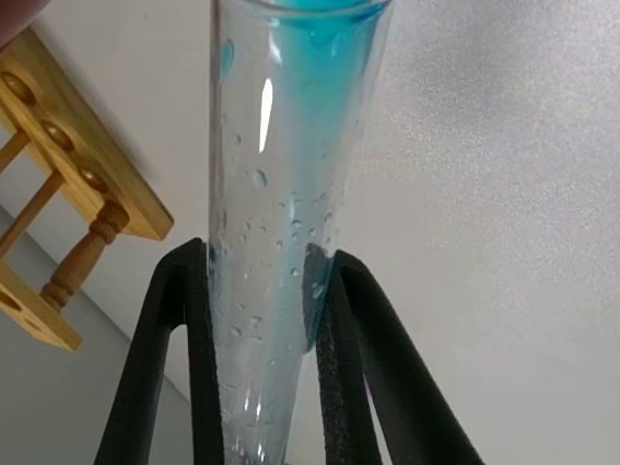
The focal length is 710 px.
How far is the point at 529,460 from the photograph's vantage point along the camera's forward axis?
1.216 ft

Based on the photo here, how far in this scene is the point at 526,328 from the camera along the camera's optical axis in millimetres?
275

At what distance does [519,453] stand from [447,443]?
1.008ft

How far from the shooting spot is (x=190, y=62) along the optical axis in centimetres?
25.0

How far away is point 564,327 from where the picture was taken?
0.26 meters

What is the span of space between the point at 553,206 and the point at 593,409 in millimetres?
121

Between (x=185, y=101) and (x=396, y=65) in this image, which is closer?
(x=396, y=65)

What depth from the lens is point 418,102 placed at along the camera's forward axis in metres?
0.21

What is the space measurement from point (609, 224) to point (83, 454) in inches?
21.70

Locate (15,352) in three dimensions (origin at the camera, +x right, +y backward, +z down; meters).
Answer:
(-0.245, -0.555, 0.100)

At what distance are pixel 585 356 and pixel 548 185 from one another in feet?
0.29

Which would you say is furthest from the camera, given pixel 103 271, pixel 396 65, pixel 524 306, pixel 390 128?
pixel 103 271

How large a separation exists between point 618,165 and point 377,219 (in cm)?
9.3

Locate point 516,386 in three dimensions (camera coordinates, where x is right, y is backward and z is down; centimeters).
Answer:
(8.8, -31.6, 6.7)

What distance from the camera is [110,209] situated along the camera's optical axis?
1.153 ft

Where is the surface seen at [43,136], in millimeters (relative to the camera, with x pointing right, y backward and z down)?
(-129, -331, -47)

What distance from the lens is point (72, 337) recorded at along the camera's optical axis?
1.054 ft

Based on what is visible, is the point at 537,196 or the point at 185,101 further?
the point at 185,101

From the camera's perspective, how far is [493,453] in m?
0.39

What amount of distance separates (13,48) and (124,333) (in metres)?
0.40

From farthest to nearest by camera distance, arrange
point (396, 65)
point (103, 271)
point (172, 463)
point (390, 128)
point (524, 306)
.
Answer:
1. point (172, 463)
2. point (103, 271)
3. point (524, 306)
4. point (390, 128)
5. point (396, 65)

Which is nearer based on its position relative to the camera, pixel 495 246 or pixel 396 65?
pixel 396 65

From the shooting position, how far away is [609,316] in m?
0.24
